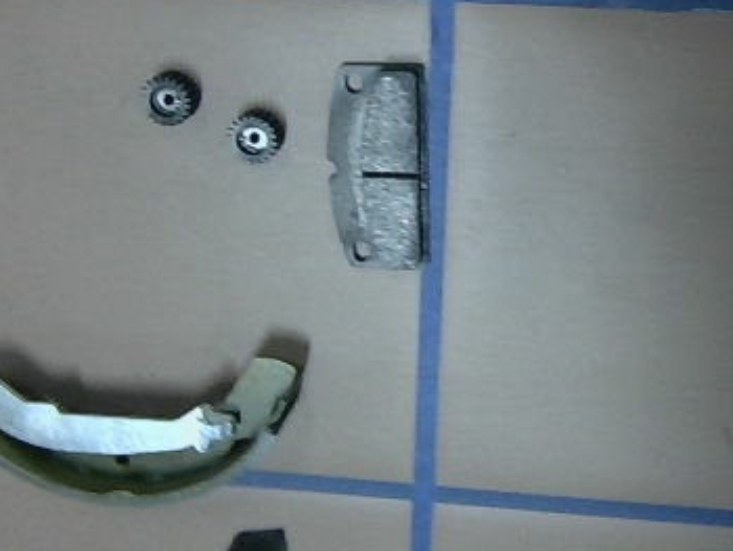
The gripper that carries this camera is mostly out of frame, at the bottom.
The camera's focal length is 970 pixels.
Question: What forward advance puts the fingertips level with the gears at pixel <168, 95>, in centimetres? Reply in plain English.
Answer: The along-axis distance from the fingertips to the gears at pixel <168, 95> works out to 25.0 cm.

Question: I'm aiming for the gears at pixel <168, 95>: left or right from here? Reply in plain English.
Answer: For alignment with the gears at pixel <168, 95>, the direction of travel is left.

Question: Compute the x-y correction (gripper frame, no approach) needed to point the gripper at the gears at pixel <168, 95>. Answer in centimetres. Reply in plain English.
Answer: To center the gears at pixel <168, 95> on the tool axis, the gripper moves 15.3 cm left and 7.1 cm up.

